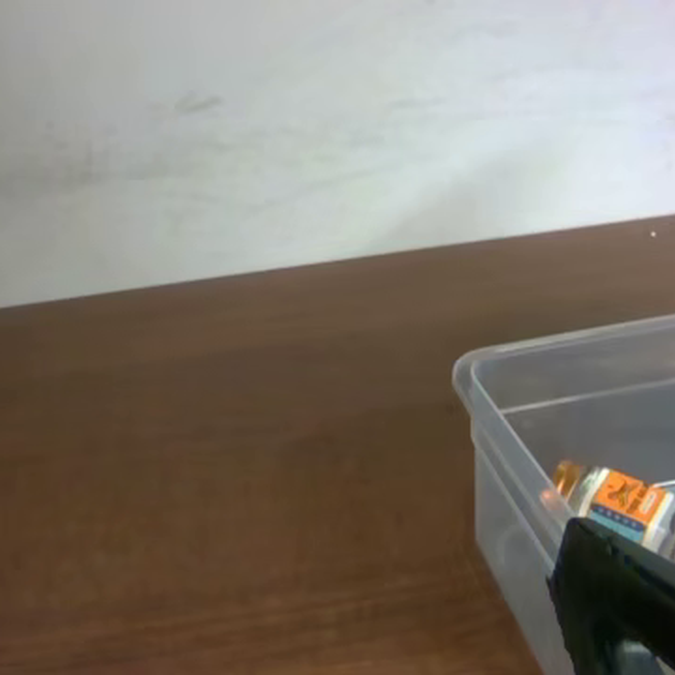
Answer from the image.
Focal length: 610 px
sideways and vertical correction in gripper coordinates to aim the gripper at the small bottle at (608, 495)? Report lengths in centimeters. 14.6 cm to the right, 10.1 cm down.
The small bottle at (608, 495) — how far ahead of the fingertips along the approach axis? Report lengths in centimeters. 13.1 cm.
